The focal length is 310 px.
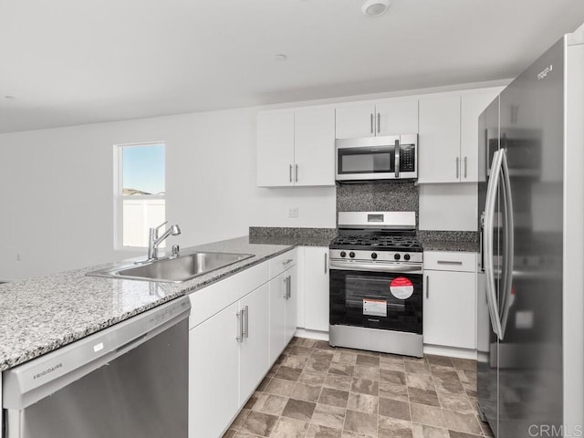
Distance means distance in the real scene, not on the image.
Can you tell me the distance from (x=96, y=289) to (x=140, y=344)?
361 mm

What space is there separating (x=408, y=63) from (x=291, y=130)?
3.78 feet

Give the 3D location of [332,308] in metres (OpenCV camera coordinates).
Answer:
(0.35, 0.77, 2.69)

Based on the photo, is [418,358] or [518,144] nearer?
[518,144]

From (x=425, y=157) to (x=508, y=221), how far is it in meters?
1.56

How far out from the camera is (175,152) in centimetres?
393

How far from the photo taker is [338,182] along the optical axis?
121 inches

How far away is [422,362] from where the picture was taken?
8.13ft

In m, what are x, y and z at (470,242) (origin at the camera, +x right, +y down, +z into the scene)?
(1.66, 0.22, 2.93)

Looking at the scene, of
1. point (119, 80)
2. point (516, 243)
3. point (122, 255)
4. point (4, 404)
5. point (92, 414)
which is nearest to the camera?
point (4, 404)

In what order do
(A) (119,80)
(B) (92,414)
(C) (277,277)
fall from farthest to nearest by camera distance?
(A) (119,80) → (C) (277,277) → (B) (92,414)

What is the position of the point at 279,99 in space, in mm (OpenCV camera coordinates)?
(-133, -1282, 3387)

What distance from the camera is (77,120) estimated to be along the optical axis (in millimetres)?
4164

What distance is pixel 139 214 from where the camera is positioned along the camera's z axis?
13.9ft

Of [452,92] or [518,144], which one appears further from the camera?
[452,92]

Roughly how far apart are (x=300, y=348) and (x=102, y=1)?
278cm

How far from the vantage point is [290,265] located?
2682mm

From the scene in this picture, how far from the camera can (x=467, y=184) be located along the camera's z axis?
2953 millimetres

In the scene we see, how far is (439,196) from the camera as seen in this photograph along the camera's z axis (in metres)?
3.03

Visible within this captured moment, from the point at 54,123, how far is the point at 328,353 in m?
4.60

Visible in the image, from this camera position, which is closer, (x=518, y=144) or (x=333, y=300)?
(x=518, y=144)

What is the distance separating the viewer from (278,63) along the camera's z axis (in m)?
2.54

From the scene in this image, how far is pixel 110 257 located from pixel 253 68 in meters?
3.21
